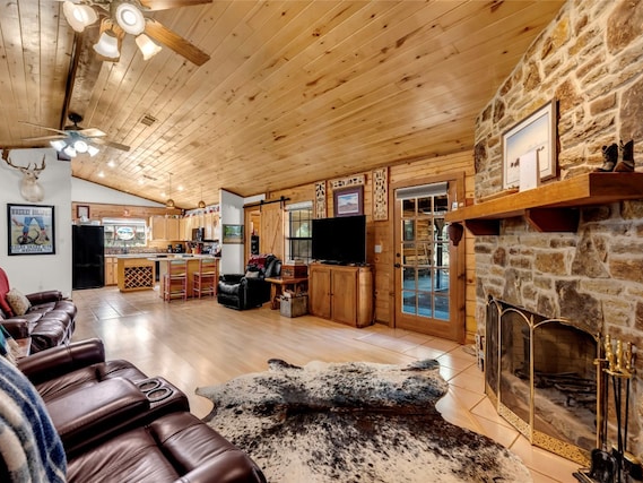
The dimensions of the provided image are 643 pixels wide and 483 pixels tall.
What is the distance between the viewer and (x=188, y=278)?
6724 millimetres

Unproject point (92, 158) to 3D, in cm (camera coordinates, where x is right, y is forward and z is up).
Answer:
(-504, 668, 181)

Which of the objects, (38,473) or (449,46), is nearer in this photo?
(38,473)

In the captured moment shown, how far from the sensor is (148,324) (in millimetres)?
4643

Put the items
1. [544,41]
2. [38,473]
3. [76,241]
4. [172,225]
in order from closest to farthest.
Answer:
[38,473]
[544,41]
[76,241]
[172,225]

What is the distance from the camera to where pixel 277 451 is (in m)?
1.86

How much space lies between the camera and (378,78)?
2730 mm

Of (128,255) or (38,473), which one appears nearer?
(38,473)

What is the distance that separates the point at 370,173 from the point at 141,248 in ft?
26.8

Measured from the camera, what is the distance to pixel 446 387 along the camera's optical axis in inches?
107

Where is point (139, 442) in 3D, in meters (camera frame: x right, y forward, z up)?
(-0.70, 1.18, -0.78)

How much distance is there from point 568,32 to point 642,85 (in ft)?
2.29

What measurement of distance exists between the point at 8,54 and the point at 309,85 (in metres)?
2.67

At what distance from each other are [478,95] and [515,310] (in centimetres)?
188

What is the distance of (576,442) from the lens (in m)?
1.87

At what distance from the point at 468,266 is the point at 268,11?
3.37 meters

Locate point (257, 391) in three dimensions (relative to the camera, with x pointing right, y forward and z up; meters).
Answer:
(-0.54, 2.57, -1.26)

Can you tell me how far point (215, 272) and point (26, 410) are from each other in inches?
264

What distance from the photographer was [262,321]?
485 cm

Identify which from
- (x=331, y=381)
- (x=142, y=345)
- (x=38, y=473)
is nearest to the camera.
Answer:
(x=38, y=473)

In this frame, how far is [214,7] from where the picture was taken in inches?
86.7

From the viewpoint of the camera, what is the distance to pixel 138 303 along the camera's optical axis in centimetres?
612

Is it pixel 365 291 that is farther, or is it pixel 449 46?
pixel 365 291
